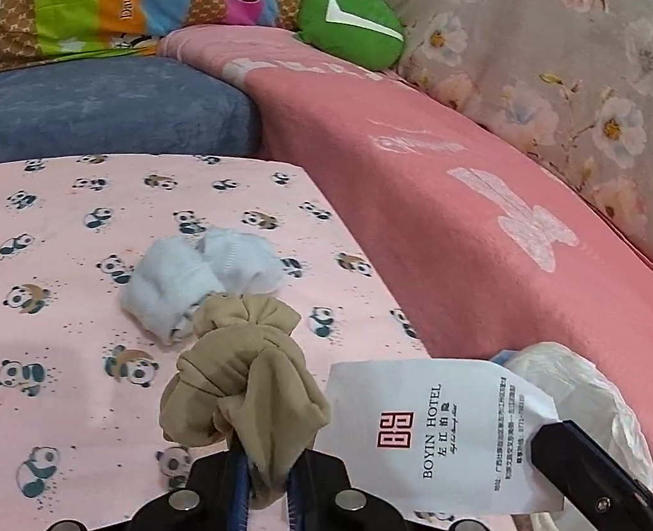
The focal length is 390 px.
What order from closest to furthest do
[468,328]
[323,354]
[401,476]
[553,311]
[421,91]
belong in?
[401,476]
[323,354]
[553,311]
[468,328]
[421,91]

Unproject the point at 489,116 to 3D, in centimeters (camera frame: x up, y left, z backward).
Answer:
(46.1, -50.3, -105.8)

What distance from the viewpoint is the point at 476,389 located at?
143 mm

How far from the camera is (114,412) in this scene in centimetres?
19.2

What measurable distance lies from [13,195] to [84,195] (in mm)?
82

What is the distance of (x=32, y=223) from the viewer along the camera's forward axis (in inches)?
10.96

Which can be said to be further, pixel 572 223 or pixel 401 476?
pixel 572 223

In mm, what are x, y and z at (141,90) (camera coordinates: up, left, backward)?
(353, 338, -642)

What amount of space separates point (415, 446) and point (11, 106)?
730mm

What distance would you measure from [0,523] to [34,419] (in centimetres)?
6.8

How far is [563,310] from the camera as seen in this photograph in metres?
0.419

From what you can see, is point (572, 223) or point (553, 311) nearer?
point (553, 311)

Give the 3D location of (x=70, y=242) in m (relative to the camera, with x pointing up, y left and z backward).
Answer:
(0.027, 0.213, -0.278)

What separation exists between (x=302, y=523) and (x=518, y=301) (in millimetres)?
455

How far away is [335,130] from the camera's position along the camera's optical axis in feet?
1.984

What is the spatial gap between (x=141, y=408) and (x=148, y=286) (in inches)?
3.06

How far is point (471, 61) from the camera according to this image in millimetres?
1015

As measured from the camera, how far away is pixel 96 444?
0.173m

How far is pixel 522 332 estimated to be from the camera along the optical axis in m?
0.447

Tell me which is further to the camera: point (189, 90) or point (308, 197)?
point (189, 90)

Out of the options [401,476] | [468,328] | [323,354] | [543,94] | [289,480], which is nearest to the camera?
[289,480]

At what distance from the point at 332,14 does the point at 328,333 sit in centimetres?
115.0

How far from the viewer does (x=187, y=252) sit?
0.790ft
